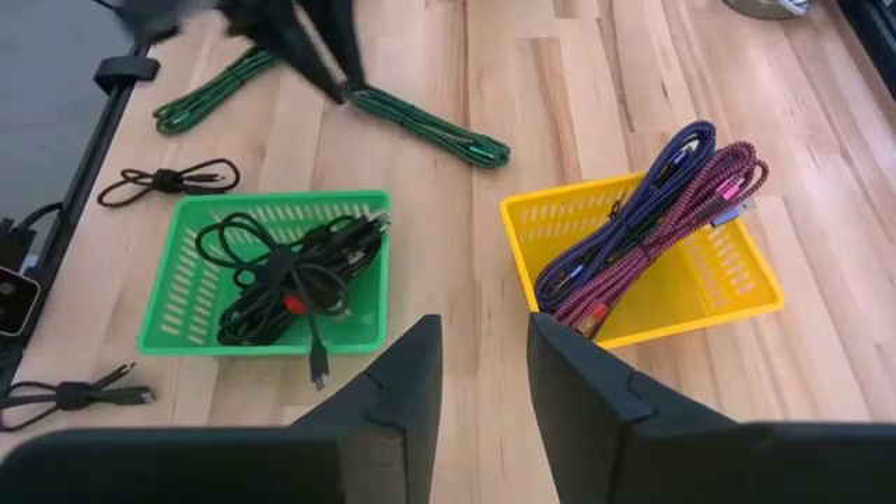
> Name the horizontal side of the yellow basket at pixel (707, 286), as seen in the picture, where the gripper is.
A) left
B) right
A) left
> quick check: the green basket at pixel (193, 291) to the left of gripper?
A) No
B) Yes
B) Yes
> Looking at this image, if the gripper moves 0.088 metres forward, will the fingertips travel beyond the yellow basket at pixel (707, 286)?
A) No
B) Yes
A) No
